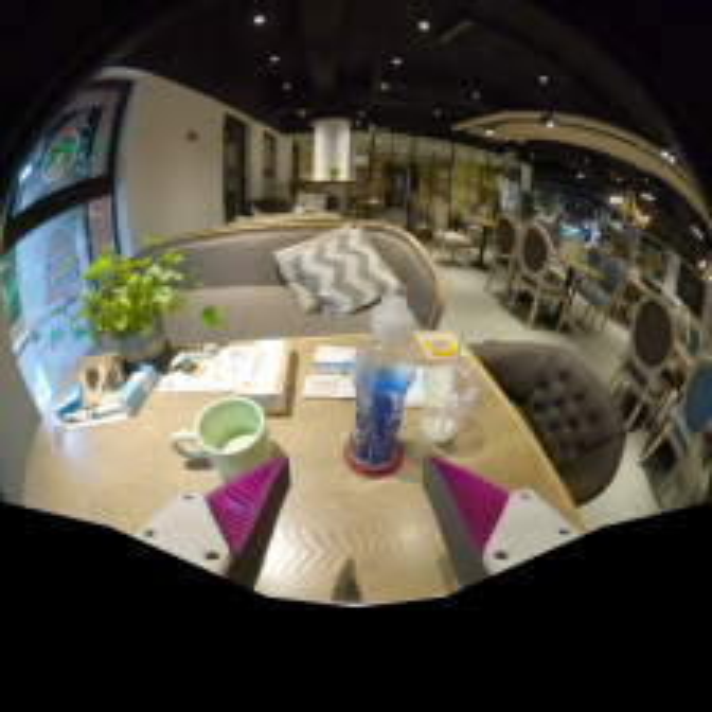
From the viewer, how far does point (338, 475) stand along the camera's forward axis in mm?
363

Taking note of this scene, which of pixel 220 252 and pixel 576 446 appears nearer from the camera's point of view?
pixel 576 446

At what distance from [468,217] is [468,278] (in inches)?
41.73

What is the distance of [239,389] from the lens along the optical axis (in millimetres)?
420

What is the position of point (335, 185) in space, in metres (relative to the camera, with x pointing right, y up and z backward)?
(-0.372, 2.799, -3.995)

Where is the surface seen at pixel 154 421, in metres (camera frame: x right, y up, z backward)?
(-0.378, -0.124, -0.400)

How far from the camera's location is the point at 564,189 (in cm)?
402.4

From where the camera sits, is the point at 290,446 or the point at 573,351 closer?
the point at 290,446

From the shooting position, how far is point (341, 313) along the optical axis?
47.61 inches

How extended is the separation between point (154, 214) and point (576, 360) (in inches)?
104.91

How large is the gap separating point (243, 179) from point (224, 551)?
494.0 cm

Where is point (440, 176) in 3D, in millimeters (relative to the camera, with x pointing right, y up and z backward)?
(1893, 4087, -5202)

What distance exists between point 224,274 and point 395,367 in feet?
4.76

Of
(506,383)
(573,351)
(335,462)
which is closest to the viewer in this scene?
(335,462)

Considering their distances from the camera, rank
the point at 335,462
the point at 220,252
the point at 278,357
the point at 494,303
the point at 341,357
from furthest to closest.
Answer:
the point at 494,303, the point at 220,252, the point at 341,357, the point at 278,357, the point at 335,462

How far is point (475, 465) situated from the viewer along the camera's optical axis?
1.238 ft

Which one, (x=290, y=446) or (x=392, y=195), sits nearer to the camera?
(x=290, y=446)

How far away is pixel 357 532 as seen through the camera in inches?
11.54

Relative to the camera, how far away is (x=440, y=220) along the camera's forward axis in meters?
3.45

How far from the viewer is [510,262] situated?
2460 mm

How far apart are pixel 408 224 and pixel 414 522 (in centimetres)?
603.2

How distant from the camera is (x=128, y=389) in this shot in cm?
39.9

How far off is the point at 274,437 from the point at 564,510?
0.49m
